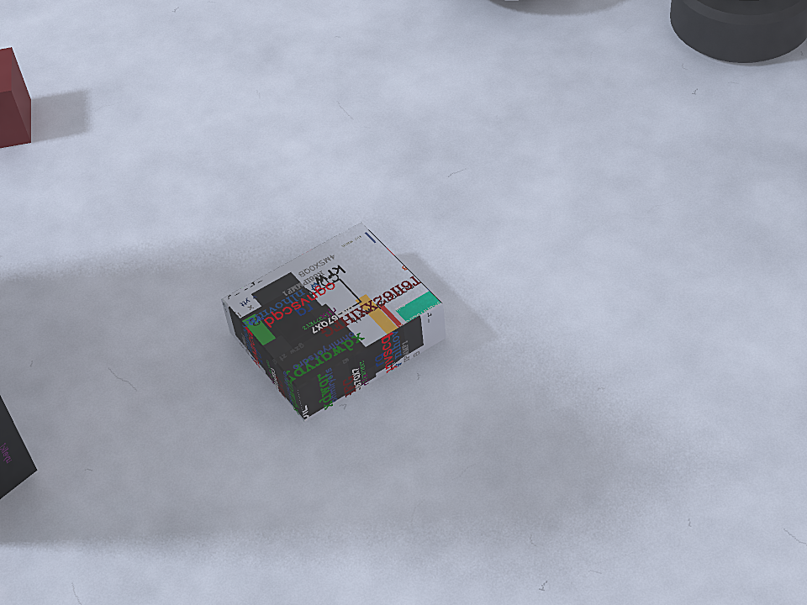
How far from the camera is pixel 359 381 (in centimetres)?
66.8

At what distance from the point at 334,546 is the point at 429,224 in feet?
0.668

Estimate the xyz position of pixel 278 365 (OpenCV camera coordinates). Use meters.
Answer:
(-0.059, 0.030, 0.652)

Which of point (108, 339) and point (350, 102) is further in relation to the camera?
point (350, 102)

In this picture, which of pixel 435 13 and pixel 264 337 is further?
pixel 435 13

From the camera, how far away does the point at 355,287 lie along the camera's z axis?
0.680 m

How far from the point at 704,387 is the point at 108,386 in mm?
294

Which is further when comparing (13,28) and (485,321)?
(13,28)

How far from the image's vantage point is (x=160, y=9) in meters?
0.889

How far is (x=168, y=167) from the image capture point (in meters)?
0.789

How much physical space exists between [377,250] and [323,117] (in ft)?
0.472

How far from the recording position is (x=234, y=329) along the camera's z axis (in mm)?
690

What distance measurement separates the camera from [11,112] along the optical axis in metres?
0.793

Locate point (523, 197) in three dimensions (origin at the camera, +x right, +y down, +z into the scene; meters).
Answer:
(0.066, -0.058, 0.752)

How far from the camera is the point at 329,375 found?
25.60 inches

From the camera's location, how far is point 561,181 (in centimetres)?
75.8

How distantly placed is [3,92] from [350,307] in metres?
0.262
